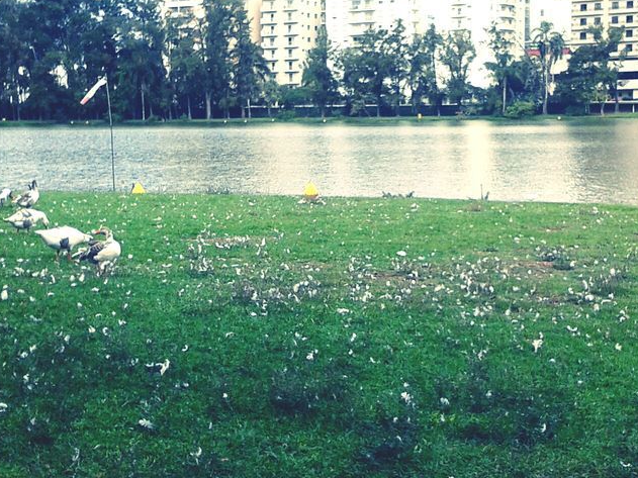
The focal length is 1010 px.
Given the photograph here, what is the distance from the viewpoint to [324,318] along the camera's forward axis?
12.9m

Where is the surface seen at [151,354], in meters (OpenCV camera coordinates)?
(-1.89, 1.30, 11.25)

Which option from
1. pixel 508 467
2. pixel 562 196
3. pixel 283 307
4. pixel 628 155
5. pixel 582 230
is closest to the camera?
pixel 508 467

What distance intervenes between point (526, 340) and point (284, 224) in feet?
37.0

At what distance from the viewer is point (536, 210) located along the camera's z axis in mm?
26285

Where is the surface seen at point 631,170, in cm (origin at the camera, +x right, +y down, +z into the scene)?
(1582, -347, 5120)

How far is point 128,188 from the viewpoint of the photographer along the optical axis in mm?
42105

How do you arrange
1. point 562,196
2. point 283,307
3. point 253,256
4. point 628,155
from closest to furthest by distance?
1. point 283,307
2. point 253,256
3. point 562,196
4. point 628,155

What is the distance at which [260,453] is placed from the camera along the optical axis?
891 cm

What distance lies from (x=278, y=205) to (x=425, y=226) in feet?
19.4

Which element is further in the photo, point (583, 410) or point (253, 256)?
point (253, 256)

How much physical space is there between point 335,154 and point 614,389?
5925 centimetres

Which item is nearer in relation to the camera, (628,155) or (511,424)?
(511,424)

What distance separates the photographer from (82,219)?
919 inches

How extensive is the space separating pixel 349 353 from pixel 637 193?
29701 mm

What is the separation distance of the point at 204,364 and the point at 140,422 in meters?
1.67

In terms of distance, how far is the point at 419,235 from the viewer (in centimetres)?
2084

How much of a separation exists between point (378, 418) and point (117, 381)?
285 centimetres

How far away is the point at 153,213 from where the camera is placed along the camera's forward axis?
25.0m

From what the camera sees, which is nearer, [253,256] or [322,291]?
[322,291]

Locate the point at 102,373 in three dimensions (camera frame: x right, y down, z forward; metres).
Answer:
(-2.30, 1.43, 10.65)

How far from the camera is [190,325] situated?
492 inches

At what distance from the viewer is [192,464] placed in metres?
8.67
